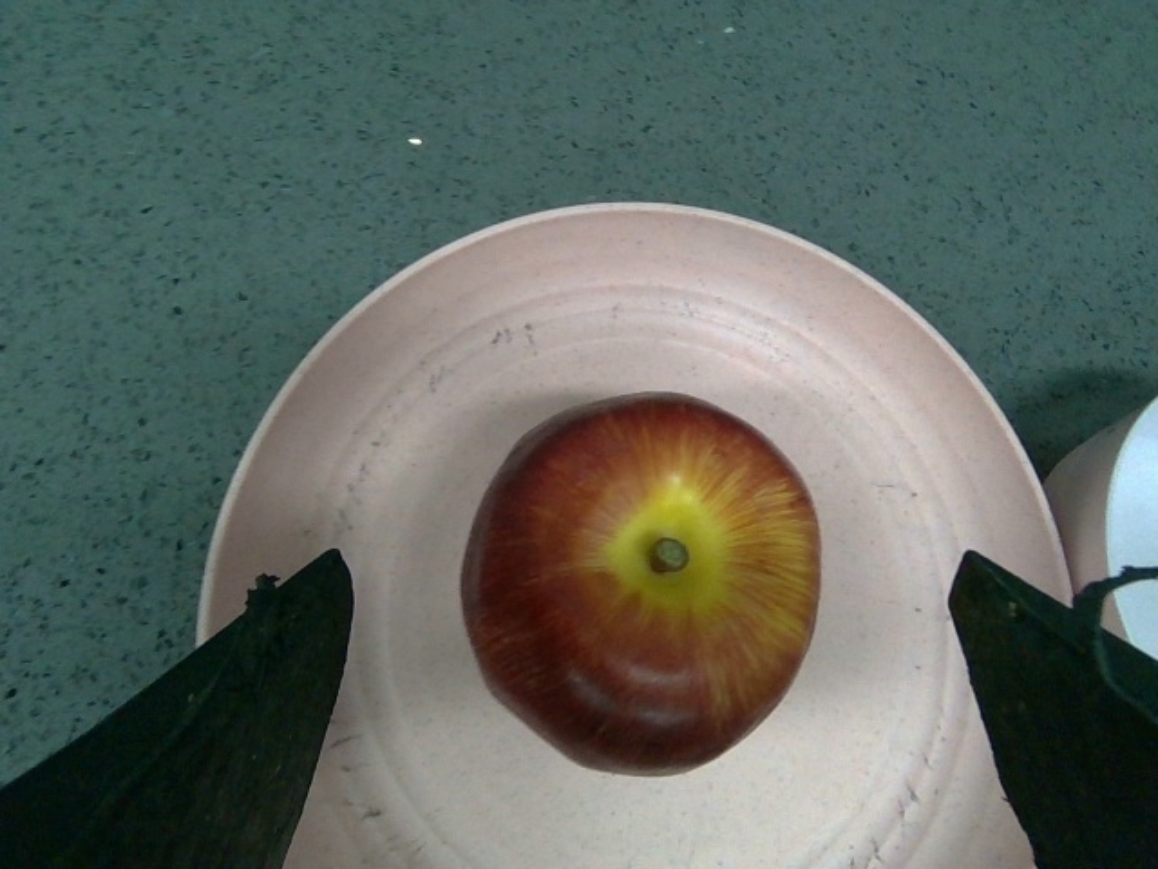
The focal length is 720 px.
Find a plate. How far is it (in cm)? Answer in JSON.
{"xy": [549, 312], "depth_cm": 21.1}
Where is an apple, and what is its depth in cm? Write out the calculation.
Location: (641, 565)
Endpoints: (640, 393), (640, 773)
Size in the image = 773 - 393 = 380 px
Physical size ≈ 7.3 cm
Distance = focal length * physical size / size in the image = 720 * 7.3 / 380 = 13.8 cm
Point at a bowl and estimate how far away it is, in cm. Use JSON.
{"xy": [1104, 487], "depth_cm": 19.1}
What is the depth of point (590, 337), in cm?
21.5
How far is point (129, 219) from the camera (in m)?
0.218
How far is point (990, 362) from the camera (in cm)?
24.9
